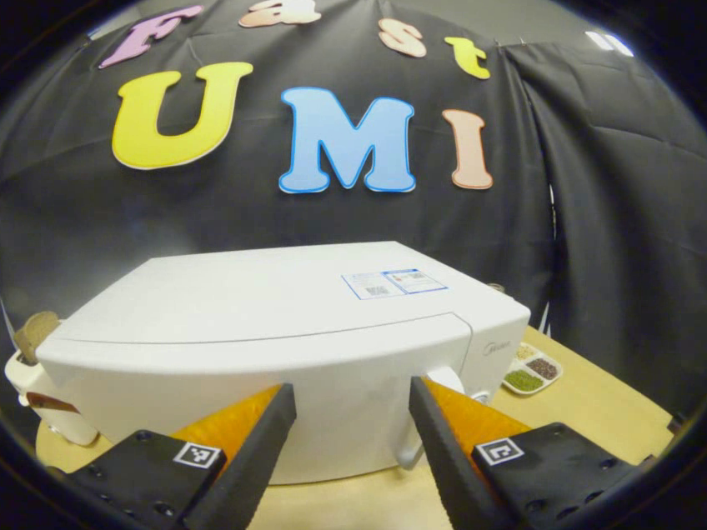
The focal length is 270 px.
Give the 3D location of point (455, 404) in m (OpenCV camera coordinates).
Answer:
(0.052, 0.080, 0.110)

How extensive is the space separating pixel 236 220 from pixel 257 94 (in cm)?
36.3

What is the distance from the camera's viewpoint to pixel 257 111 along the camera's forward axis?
0.501m

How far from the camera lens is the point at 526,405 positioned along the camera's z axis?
1.103 feet

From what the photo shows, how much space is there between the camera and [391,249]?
1.276 feet

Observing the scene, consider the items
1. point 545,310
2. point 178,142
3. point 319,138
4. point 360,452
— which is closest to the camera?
point 360,452

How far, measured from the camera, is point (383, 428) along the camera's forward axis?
0.180 metres

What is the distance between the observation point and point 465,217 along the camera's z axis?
77.0 cm

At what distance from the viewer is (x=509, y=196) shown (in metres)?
0.799

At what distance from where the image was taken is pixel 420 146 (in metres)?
0.672

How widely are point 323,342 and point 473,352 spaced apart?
0.384 feet

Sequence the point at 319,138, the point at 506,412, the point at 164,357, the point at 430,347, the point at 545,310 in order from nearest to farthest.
1. the point at 164,357
2. the point at 430,347
3. the point at 506,412
4. the point at 319,138
5. the point at 545,310

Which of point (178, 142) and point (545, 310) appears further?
point (545, 310)

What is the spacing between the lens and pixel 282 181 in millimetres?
573

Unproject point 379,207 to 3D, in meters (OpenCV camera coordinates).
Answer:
(0.068, -0.169, 0.675)

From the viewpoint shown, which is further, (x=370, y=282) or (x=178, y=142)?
(x=178, y=142)

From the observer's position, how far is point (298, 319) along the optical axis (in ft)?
0.598

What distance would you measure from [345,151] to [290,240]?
0.286m

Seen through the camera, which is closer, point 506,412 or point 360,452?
point 360,452

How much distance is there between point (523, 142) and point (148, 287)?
117.0 centimetres

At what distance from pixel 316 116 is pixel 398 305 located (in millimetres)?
587

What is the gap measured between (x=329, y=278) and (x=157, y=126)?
0.606 meters

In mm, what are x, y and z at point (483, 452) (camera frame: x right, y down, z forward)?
(47, 76, 64)
